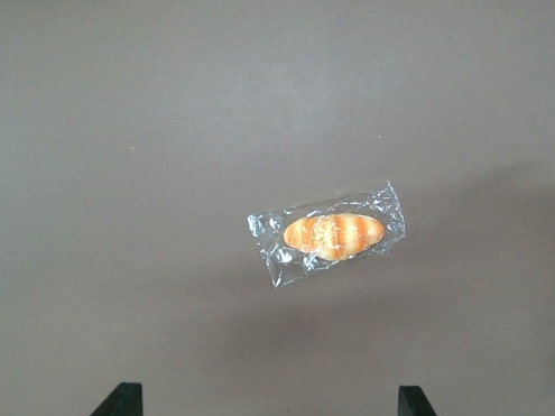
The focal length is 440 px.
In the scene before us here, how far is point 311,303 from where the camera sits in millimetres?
619

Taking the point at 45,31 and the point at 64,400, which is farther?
the point at 64,400

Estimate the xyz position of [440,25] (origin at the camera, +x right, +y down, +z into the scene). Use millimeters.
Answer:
(212, -237, 565)

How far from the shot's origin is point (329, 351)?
2.052 feet

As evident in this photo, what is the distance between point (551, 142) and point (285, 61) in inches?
14.75

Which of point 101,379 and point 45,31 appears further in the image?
point 101,379

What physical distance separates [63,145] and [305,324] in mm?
419

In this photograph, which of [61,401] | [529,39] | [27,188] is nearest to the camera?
[529,39]

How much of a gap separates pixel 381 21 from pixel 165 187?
0.362m

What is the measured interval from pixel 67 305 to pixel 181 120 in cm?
31.6

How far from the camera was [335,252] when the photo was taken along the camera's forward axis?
58.6 cm

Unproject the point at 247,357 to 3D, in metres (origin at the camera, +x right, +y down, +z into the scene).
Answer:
(-0.044, 0.220, 0.634)

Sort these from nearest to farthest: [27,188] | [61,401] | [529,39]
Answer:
[529,39] → [27,188] → [61,401]

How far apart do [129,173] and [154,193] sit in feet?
0.140

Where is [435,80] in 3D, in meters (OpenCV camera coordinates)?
(0.209, -0.169, 0.573)

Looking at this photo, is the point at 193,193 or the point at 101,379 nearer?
the point at 193,193

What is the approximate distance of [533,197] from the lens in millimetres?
584

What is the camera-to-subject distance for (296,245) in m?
0.601

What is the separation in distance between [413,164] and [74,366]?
1.885 feet

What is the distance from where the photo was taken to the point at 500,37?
562mm

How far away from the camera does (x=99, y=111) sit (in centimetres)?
60.2

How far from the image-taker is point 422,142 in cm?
58.3

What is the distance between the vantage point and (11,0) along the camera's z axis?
0.591 meters
